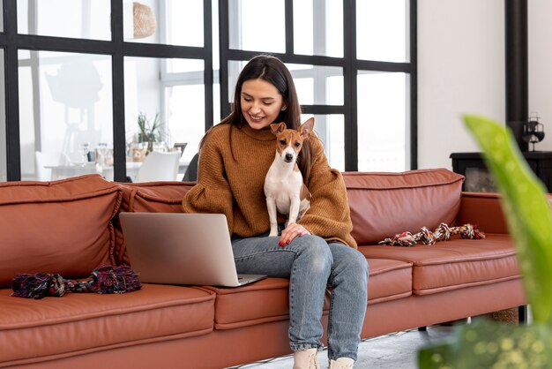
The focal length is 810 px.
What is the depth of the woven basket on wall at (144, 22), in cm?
581.6
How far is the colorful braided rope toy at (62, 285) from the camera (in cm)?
239.1
